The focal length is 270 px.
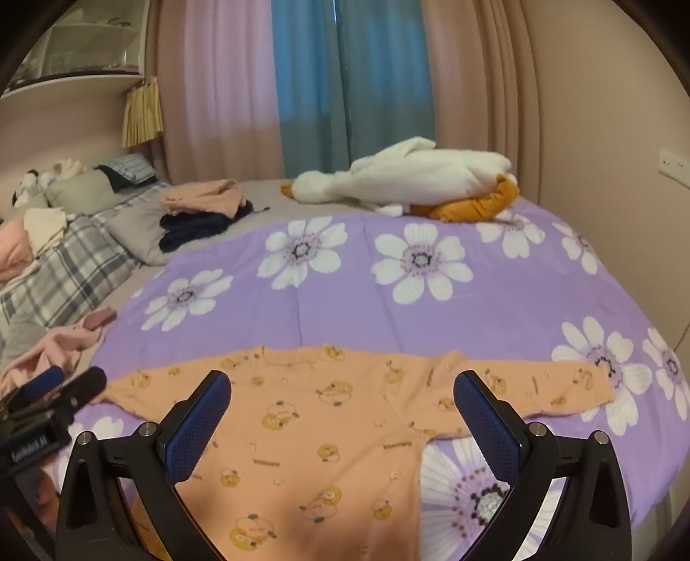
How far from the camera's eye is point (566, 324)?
38.3 centimetres

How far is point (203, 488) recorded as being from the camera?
0.215m

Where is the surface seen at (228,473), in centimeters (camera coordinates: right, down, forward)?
(-13.5, 20.5, 23.8)

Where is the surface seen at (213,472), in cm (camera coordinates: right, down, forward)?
(-15.4, 20.8, 23.6)

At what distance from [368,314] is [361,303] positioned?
3.5cm

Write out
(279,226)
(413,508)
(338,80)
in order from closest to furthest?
(413,508) → (279,226) → (338,80)

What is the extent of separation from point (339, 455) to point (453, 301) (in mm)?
349

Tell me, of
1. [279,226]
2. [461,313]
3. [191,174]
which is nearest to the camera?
[461,313]

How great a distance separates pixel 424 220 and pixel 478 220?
152 millimetres

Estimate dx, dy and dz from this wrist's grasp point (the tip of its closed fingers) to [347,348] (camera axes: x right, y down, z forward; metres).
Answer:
(0.004, 0.045, 0.282)

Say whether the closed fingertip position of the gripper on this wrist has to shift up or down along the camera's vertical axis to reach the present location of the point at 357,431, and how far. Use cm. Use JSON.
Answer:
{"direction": "down", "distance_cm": 12.3}

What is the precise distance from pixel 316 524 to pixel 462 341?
0.338 meters

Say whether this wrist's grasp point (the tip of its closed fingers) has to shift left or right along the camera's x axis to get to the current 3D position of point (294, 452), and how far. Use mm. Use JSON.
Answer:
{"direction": "left", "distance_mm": 58}

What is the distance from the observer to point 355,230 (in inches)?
25.90

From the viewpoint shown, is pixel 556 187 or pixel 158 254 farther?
pixel 556 187

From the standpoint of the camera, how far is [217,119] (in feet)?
3.760

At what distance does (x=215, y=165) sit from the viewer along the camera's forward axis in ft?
4.261

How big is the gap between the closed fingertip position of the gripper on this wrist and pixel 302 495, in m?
0.199

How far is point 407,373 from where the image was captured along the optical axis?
13.82 inches

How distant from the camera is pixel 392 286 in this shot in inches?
21.04

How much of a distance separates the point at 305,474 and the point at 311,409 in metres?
0.091

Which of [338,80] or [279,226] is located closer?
[279,226]

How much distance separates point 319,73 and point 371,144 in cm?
49.8

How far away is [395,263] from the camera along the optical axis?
581mm

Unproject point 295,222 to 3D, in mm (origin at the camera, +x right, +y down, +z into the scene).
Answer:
(-136, -206, 711)

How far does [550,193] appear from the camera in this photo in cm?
111.5

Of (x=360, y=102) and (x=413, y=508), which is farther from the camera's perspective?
(x=360, y=102)
